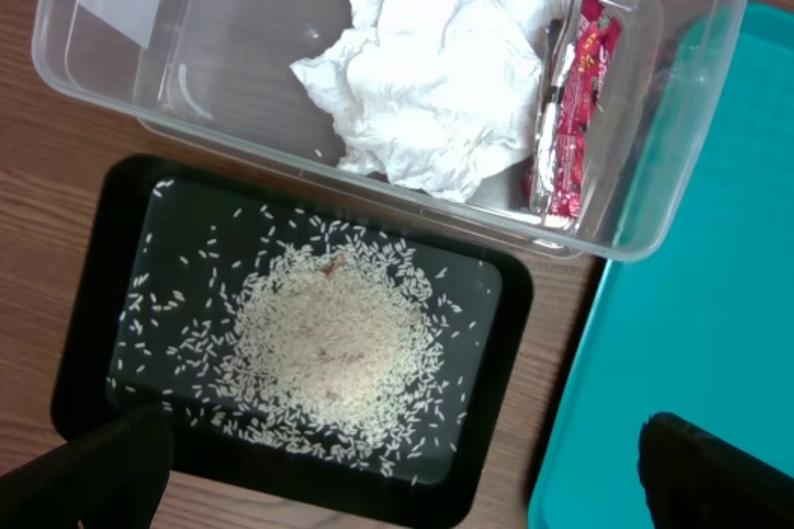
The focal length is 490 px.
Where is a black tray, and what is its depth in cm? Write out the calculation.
Position in the image: (206, 206)
Opposite edges: (78, 290), (499, 404)
Size in pixels = √((499 − 78)² + (404 − 290)²) = 436 px
Real size ≈ 28.2 cm
Depth = focal length × real size ÷ size in pixels = 490 × 28.2 ÷ 436 = 31.7 cm
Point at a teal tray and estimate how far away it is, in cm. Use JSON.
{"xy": [737, 337], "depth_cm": 34.9}
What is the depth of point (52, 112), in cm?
32.6
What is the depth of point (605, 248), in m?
0.241
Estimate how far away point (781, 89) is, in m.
0.340
